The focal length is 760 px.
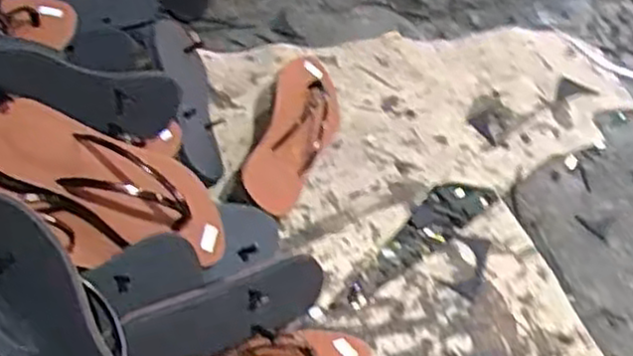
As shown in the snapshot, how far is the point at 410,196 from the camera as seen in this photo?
871 millimetres

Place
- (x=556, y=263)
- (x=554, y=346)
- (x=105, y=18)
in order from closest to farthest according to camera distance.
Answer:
(x=554, y=346), (x=556, y=263), (x=105, y=18)

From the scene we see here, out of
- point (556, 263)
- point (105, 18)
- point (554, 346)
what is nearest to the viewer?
point (554, 346)

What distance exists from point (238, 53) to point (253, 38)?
0.141 ft

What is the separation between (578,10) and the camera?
3.920 feet

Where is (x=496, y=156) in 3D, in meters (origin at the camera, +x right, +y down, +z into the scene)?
(0.221, -0.027, 0.944)

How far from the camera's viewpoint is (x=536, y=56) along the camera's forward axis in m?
1.079

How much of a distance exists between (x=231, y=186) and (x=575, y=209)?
0.407 meters

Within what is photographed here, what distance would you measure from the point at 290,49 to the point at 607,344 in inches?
20.56

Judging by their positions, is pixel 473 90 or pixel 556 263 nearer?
pixel 556 263

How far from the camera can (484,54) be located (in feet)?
3.474

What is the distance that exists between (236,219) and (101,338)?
20.9cm

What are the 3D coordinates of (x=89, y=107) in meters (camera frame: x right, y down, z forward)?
(-0.214, -0.066, 0.703)

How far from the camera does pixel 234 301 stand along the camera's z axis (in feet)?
2.175

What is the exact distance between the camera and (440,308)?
78.3 centimetres

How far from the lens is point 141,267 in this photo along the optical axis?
64.6 cm

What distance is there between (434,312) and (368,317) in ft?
0.227

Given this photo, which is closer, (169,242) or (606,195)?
(169,242)

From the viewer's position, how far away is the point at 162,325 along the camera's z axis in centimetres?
64.6

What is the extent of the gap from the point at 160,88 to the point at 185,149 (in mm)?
123

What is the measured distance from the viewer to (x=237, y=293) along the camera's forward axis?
660 mm

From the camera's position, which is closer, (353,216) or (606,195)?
(353,216)

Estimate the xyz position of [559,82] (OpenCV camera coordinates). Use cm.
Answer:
(33.7, -13.4, 105.7)
